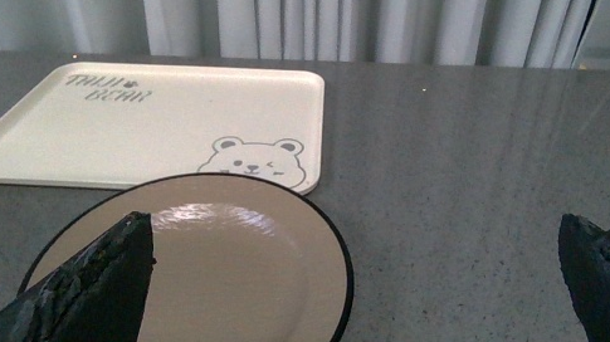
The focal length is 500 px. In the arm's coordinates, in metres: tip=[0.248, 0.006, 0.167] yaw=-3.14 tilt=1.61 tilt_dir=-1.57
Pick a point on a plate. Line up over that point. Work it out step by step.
Plate: pixel (243, 287)
Where the gripper would land: below the picture
Error right in the picture ≈ -0.058 m
Error up in the picture ≈ 0.190 m
Picture right, in the arm's axes = (cos(yaw), sin(yaw)) = (cos(-3.14), sin(-3.14)) = (-1.000, -0.002)
Picture up, in the arm's axes = (-sin(yaw), cos(yaw)) = (0.002, -1.000)
Move = error right · picture right + error up · picture up = -0.058 · (-1.000, -0.002) + 0.190 · (0.002, -1.000) = (0.058, -0.190) m
Goal = tip + move = (0.248, 0.006) + (0.058, -0.190) = (0.306, -0.184) m
Distance to move = √(0.058² + (-0.190)²) = 0.199 m
Lined up before moving (within 0.02 m)? 0.199 ≥ 0.02, so no
